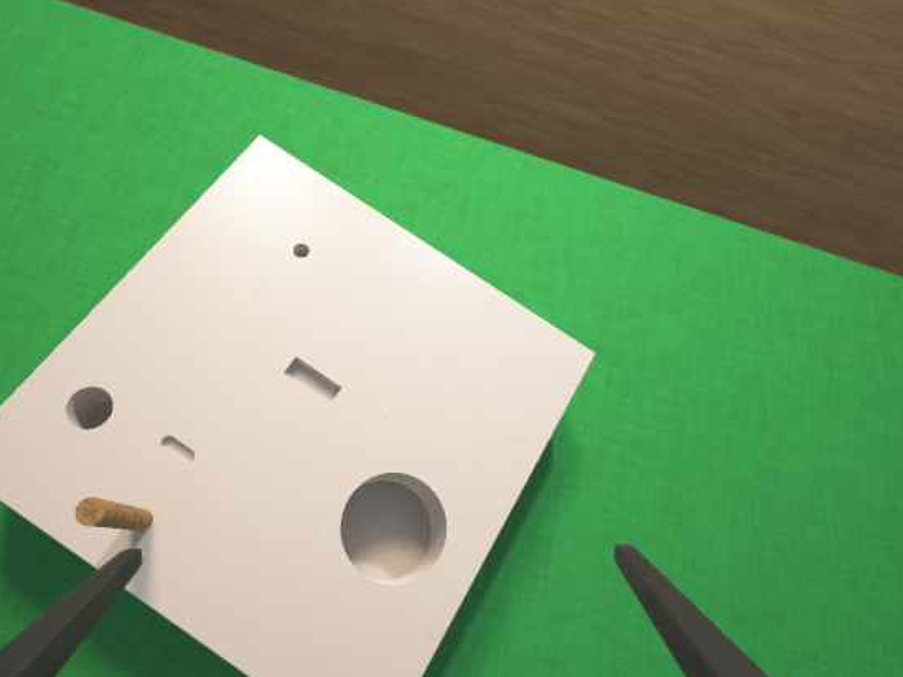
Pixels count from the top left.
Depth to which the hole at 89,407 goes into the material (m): 0.03
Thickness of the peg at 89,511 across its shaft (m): 0.01
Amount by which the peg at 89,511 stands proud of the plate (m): 0.07
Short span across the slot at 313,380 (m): 0.01
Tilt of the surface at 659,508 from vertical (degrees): 90
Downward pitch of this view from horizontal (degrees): 66
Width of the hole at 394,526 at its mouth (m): 0.05
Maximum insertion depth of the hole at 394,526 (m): 0.04
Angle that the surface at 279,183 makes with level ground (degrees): 0
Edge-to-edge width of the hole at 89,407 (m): 0.02
